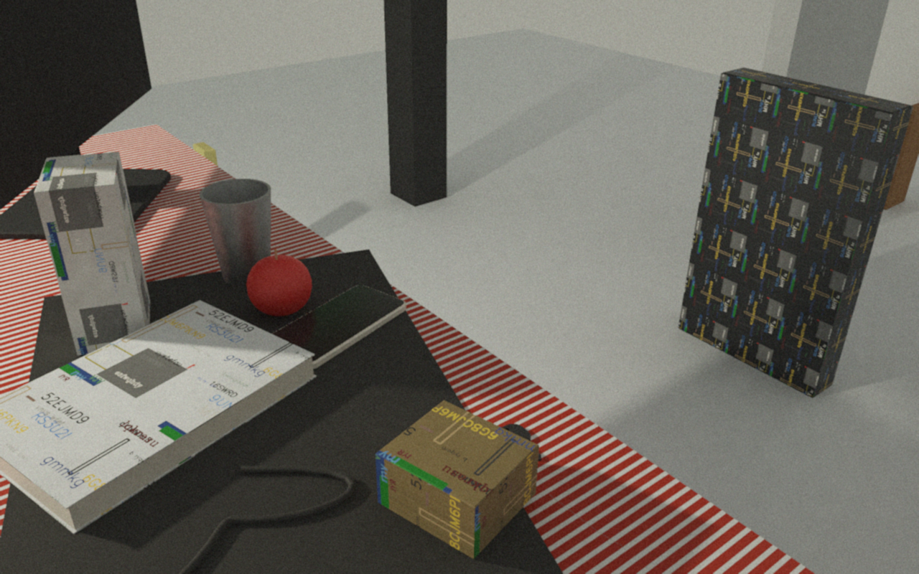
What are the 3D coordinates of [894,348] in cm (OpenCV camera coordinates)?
(132.1, 18.6, 240.7)

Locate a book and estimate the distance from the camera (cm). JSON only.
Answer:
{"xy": [141, 409], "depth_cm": 63.0}

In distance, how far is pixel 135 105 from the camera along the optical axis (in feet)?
14.966

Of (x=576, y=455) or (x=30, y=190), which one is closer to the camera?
(x=576, y=455)

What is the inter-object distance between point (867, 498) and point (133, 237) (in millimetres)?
1752

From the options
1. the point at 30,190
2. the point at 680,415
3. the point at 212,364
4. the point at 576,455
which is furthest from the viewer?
the point at 680,415

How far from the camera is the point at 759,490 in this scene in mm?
1866

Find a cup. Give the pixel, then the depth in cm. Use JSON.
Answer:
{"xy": [238, 224], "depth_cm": 81.5}

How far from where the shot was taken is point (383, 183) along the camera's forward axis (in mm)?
3548

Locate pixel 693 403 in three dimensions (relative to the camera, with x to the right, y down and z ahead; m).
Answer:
(0.635, 0.317, 2.156)

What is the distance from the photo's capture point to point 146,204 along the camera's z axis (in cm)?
103.8

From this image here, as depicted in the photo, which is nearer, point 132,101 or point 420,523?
point 420,523

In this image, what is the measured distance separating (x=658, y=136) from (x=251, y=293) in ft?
12.115

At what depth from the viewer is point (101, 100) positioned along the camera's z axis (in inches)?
42.80

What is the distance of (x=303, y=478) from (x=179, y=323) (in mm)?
233

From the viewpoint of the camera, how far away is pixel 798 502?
1.832m

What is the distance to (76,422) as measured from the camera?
0.614 meters

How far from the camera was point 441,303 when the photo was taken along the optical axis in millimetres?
2615

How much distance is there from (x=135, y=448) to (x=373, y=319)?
0.265m
